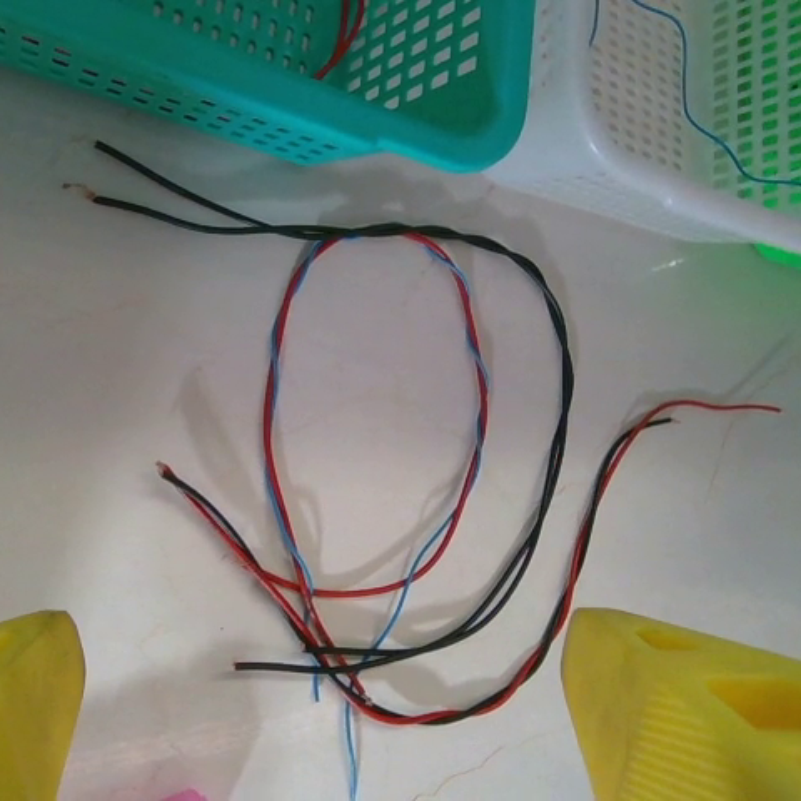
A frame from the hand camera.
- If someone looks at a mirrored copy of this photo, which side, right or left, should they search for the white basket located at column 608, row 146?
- Left
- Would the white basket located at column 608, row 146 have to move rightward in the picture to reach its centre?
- No
